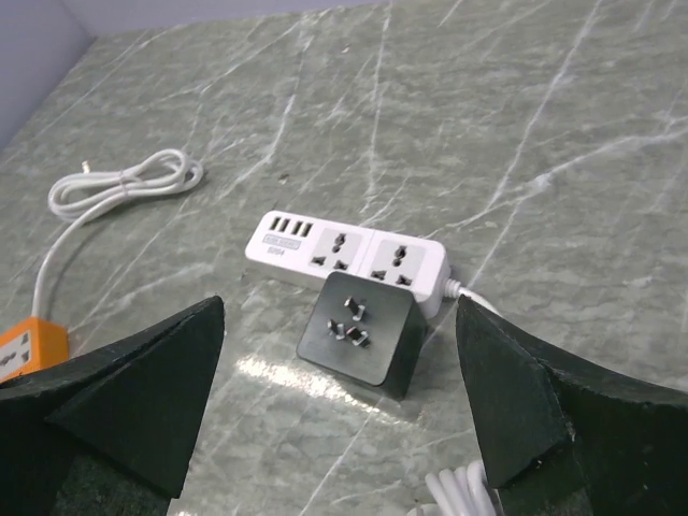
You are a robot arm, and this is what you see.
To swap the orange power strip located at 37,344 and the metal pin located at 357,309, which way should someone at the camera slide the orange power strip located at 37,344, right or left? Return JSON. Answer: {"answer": "right"}
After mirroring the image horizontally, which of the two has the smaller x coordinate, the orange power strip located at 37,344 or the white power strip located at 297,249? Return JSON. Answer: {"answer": "the white power strip"}
